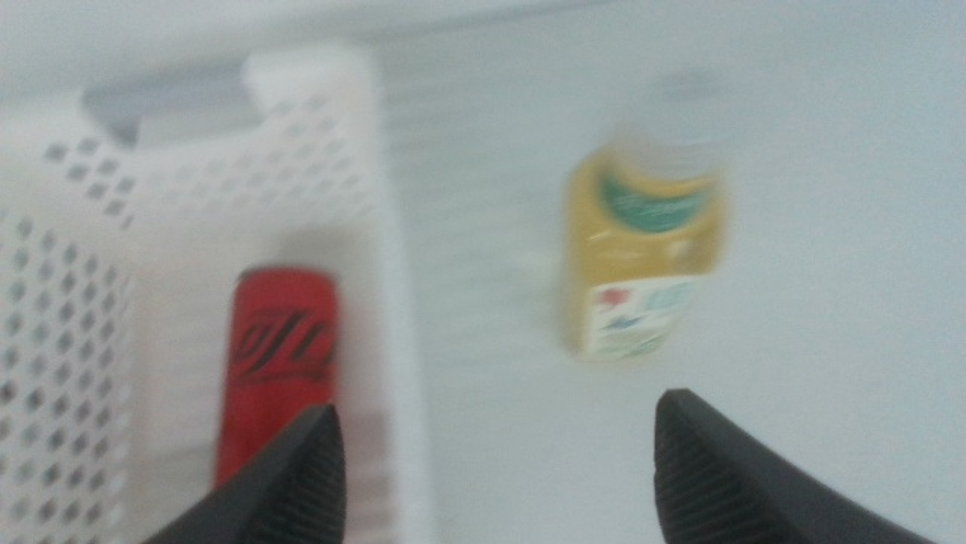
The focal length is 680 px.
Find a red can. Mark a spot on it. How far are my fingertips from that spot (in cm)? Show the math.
Where the fingertips would meet: at (506, 449), depth ≈ 11.9 cm
Red can: at (279, 377), depth ≈ 32.2 cm
Forward = object depth − fingertip depth = 32.2 − 11.9 = 20.3 cm
Right of the fingertips ≈ -9.9 cm
Down from the fingertips ≈ 1.8 cm
Distance = √(forward² + right² + down²) = √(20.3² + (-9.9)² + 1.8²) = 22.7 cm
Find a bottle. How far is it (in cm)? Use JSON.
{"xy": [645, 206], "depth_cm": 23.7}
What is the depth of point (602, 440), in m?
0.367
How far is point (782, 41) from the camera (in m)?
0.453
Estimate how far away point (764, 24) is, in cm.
46.0
